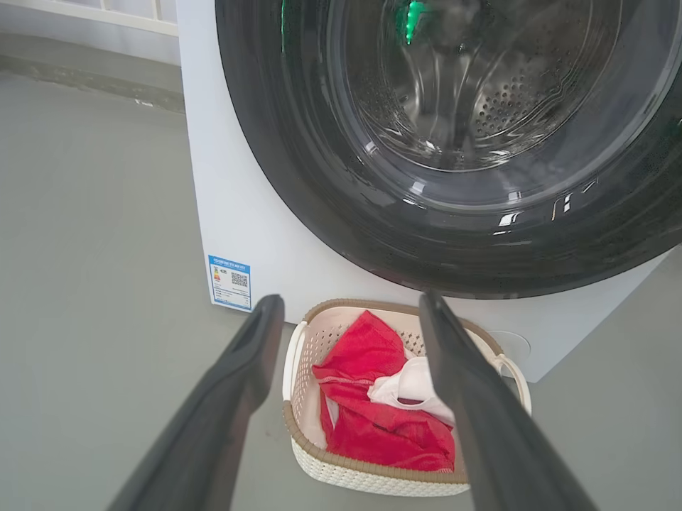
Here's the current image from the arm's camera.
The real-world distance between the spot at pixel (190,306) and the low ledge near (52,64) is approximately 89.3 cm.
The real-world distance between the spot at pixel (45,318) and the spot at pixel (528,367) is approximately 74.0 cm.
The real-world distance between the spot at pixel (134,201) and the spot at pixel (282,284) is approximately 43.7 cm.
